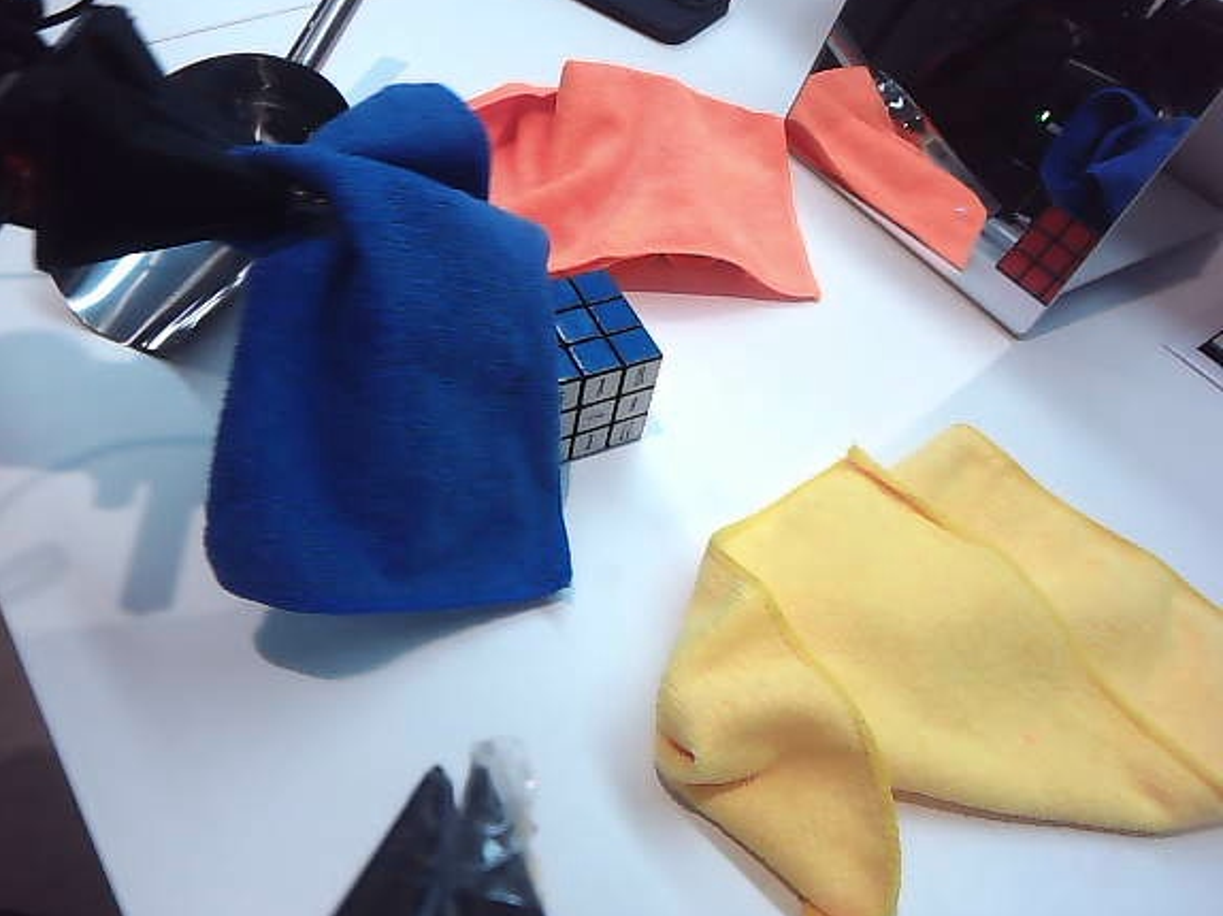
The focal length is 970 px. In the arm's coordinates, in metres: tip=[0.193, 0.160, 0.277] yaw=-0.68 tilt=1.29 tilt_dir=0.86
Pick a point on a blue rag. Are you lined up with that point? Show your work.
Blue rag: at (386, 469)
Going straight down, the gripper lands: below the image
Offset right in the image: about -0.032 m
Offset up in the image: about 0.166 m
Image right, in the arm's axes = (cos(yaw), sin(yaw)) = (cos(-0.68), sin(-0.68)) = (0.778, -0.629)
Image up, in the arm's axes = (-sin(yaw), cos(yaw)) = (0.629, 0.778)
Move = offset right * image right + offset up * image up = -0.032 * (0.778, -0.629) + 0.166 * (0.629, 0.778) = (0.080, 0.149) m
New position = tip + move = (0.193, 0.160) + (0.080, 0.149) = (0.273, 0.309) m
Distance to move = sqrt(0.080^2 + 0.149^2) = 0.169 m
Lined up (within 0.02 m)? 0.169 >= 0.02, so no
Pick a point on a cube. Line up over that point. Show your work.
Cube: at (610, 356)
Going straight down, the gripper lands: below the image
Offset right in the image: about 0.047 m
Offset up in the image: about 0.250 m
Image right, in the arm's axes = (cos(yaw), sin(yaw)) = (cos(-0.68), sin(-0.68)) = (0.778, -0.629)
Image up, in the arm's axes = (-sin(yaw), cos(yaw)) = (0.629, 0.778)
Move = offset right * image right + offset up * image up = 0.047 * (0.778, -0.629) + 0.250 * (0.629, 0.778) = (0.194, 0.165) m
New position = tip + move = (0.193, 0.160) + (0.194, 0.165) = (0.387, 0.325) m
Distance to move = sqrt(0.194^2 + 0.165^2) = 0.255 m
Lined up already (within 0.02 m)? 0.255 >= 0.02, so no
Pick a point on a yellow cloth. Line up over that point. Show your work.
Yellow cloth: at (927, 629)
Going straight down, the gripper lands: below the image
Offset right in the image: about 0.173 m
Offset up in the image: about 0.154 m
Image right, in the arm's axes = (cos(yaw), sin(yaw)) = (cos(-0.68), sin(-0.68)) = (0.778, -0.629)
Image up, in the arm's axes = (-sin(yaw), cos(yaw)) = (0.629, 0.778)
Move = offset right * image right + offset up * image up = 0.173 * (0.778, -0.629) + 0.154 * (0.629, 0.778) = (0.231, 0.011) m
New position = tip + move = (0.193, 0.160) + (0.231, 0.011) = (0.424, 0.171) m
Distance to move = sqrt(0.231^2 + 0.011^2) = 0.231 m
Lined up already (within 0.02 m)? 0.231 >= 0.02, so no
